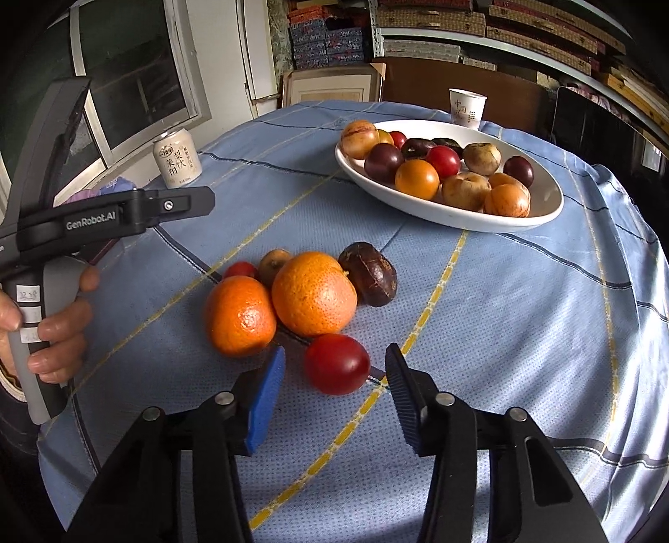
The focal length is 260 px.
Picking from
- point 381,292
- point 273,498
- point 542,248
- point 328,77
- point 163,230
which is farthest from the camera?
point 328,77

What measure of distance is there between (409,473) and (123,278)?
0.975ft

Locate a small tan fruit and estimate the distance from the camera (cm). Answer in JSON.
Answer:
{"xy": [274, 261], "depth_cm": 15.8}

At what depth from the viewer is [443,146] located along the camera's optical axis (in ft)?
0.630

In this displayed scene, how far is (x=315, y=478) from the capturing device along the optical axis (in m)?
0.095

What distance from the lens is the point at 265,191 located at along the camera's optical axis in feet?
0.878

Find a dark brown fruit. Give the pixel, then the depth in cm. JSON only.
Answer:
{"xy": [370, 274], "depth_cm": 13.7}

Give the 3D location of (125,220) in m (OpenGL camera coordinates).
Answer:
(-0.089, 0.027, -0.079)

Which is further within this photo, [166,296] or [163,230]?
[163,230]

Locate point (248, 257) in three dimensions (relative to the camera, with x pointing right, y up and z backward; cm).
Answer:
(-7.0, 2.2, -19.9)

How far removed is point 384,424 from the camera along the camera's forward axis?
0.113m

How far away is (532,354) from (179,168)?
0.445 meters

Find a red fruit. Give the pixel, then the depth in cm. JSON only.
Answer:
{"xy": [337, 364], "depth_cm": 11.2}

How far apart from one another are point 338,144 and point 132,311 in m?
0.263

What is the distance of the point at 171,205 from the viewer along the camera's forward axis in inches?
4.42

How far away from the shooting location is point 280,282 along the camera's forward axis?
0.414 feet

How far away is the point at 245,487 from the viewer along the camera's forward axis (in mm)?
90

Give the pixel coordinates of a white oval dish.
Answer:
(544,213)

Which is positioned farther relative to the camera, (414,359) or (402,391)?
(414,359)

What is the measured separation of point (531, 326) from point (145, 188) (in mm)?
574

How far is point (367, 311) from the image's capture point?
0.157 metres
